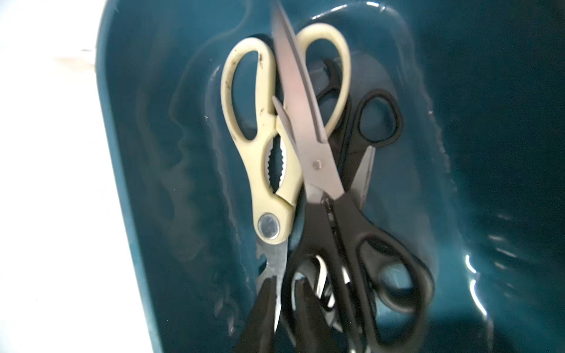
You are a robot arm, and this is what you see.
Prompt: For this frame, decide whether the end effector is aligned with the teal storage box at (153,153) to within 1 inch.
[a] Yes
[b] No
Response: [b]

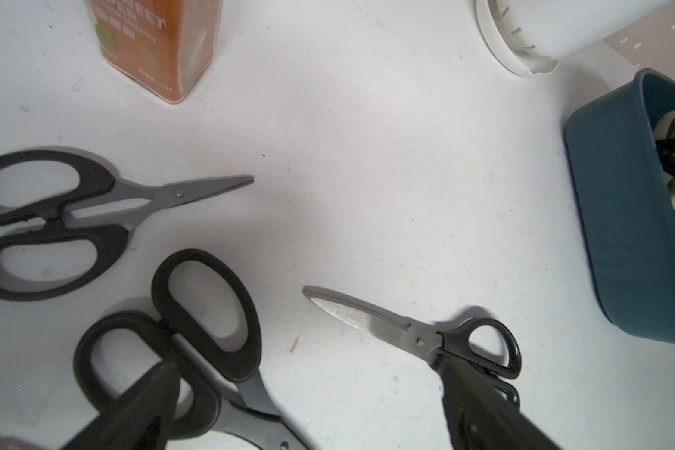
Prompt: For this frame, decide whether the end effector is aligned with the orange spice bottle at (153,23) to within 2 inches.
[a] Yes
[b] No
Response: [b]

